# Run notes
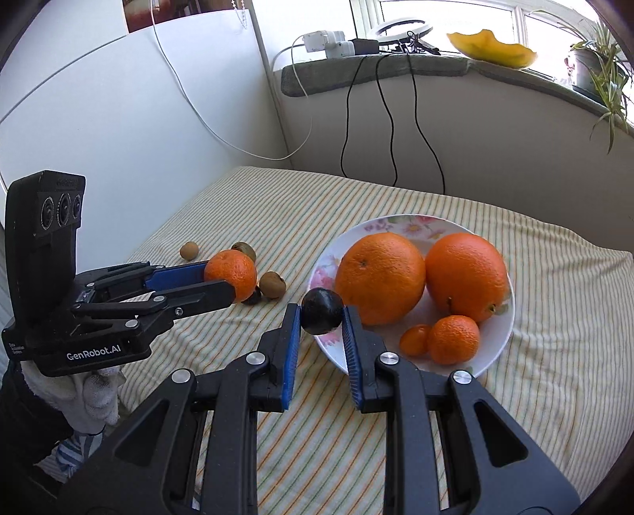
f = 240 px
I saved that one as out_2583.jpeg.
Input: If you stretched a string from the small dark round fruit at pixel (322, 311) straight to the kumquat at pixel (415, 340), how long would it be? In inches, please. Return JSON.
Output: {"result_in": 3.6}
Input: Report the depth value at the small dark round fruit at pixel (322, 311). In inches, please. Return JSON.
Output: {"result_in": 4.5}
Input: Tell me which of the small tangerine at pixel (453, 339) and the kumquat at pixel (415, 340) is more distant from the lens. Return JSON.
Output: {"result": "kumquat"}
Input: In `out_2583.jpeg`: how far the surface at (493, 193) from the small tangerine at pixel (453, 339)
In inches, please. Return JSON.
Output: {"result_in": 16.4}
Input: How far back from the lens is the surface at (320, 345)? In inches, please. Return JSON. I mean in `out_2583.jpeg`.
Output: {"result_in": 6.5}
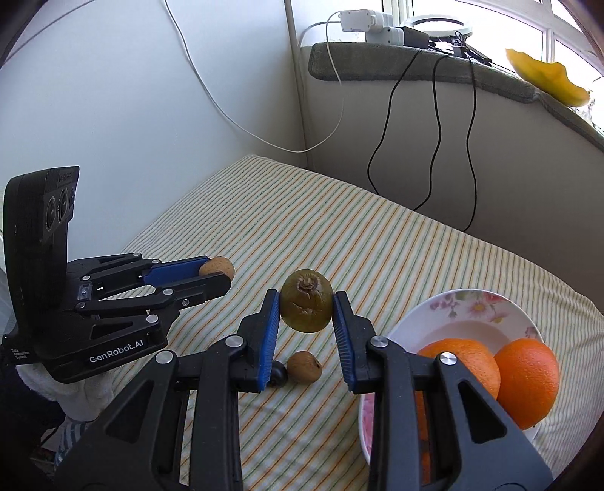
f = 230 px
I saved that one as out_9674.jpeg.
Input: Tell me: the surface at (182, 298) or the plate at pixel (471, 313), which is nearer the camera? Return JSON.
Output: {"result": "surface at (182, 298)"}
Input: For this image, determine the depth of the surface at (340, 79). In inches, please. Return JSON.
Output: {"result_in": 14.2}
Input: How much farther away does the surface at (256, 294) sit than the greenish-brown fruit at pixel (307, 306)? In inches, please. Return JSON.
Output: {"result_in": 4.4}
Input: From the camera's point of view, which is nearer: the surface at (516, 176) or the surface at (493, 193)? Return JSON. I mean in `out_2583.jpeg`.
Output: {"result": "surface at (516, 176)"}
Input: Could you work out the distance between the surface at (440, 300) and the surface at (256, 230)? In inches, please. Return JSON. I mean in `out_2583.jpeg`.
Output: {"result_in": 10.0}
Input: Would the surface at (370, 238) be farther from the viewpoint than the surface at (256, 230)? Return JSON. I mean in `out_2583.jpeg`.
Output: {"result": false}
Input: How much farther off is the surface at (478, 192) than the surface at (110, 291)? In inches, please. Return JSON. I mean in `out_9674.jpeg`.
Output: {"result_in": 8.1}
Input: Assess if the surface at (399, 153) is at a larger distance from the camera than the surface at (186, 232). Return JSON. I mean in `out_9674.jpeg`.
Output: {"result": true}
